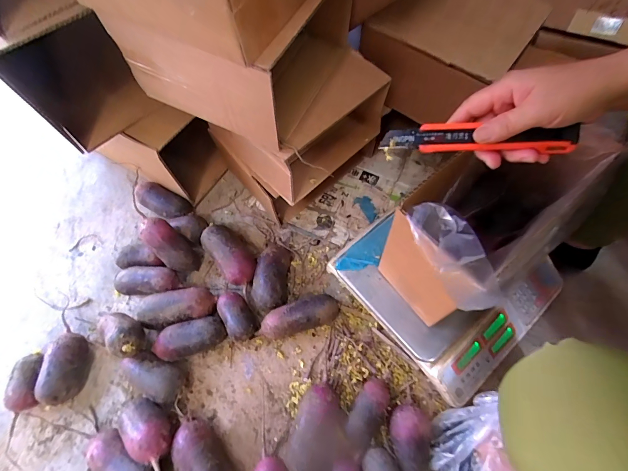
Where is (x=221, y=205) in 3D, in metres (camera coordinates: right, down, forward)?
(-0.216, -0.071, 0.769)

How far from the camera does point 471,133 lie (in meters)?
0.307

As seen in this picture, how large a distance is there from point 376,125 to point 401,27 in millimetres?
173

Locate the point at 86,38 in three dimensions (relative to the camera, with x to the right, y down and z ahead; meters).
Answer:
(-0.454, -0.396, 0.656)

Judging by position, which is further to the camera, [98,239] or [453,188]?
[98,239]

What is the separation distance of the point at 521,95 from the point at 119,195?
0.837 m

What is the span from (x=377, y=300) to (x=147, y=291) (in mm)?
442

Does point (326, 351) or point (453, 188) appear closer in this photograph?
point (453, 188)

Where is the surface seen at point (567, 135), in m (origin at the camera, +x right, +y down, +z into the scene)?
(0.231, -0.092, 0.283)

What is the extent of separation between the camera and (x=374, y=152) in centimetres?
77.0

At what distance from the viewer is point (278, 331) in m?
0.581

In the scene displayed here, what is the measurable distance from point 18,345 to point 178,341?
1.158ft

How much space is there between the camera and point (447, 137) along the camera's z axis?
315 mm

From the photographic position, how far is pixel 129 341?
561 millimetres

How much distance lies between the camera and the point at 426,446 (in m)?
0.496

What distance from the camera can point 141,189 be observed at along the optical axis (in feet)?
2.407

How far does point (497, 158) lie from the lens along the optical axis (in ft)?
1.012

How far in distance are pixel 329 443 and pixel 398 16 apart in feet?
2.309

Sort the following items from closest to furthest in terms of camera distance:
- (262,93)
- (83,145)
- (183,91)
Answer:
(262,93), (183,91), (83,145)

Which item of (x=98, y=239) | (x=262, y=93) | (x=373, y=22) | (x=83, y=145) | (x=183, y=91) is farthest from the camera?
(x=98, y=239)

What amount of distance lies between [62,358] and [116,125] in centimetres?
42.9

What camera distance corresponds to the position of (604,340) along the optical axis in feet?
1.903

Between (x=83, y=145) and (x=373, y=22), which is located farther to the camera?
(x=83, y=145)
